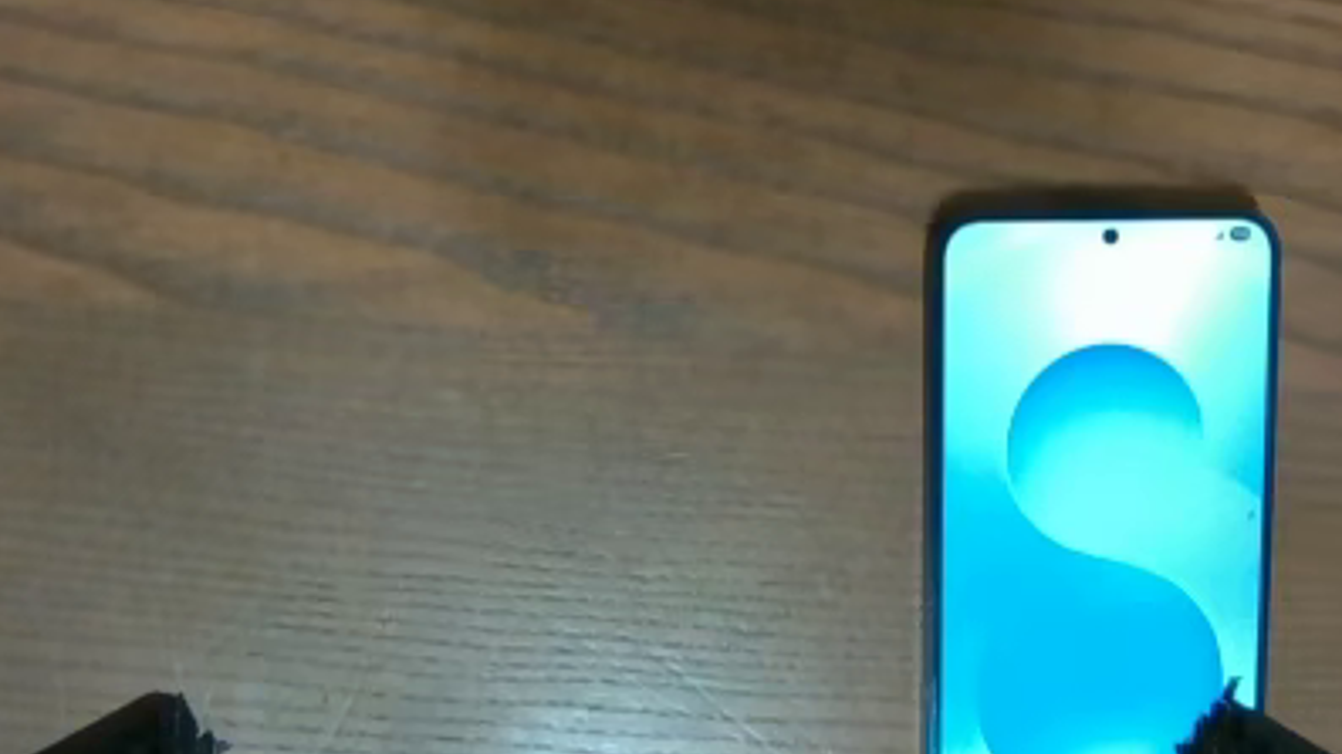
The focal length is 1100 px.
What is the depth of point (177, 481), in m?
0.221
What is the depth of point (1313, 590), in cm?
24.9
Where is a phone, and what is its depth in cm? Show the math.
Position in the image: (1107, 299)
Endpoints: (931, 561), (1265, 561)
Apparent size = 1265 - 931 = 334 px
True size ≈ 7.4 cm
Depth = focal length * true size / apparent size = 1100 * 7.4 / 334 = 24.4 cm
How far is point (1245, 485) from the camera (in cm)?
23.5
